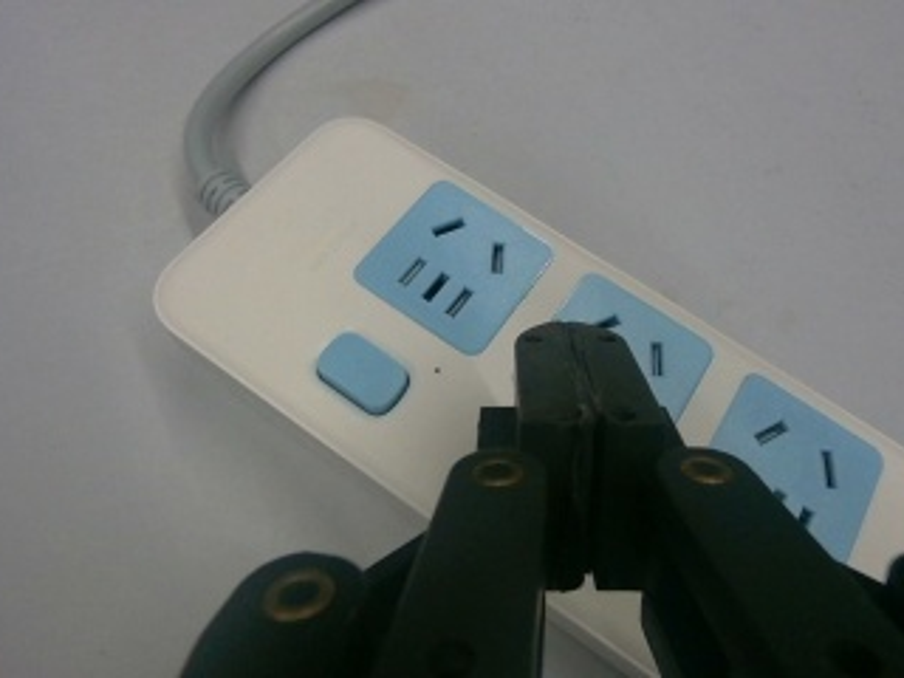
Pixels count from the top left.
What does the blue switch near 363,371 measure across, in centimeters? Somewhere near 1.2 centimeters.
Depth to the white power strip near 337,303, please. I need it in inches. I'd say 5.2 inches.
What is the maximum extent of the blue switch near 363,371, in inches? I'd say 0.7 inches.
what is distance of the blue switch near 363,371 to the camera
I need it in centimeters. Estimated at 12.5 centimeters.
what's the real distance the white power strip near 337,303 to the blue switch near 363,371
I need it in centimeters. About 1.7 centimeters.
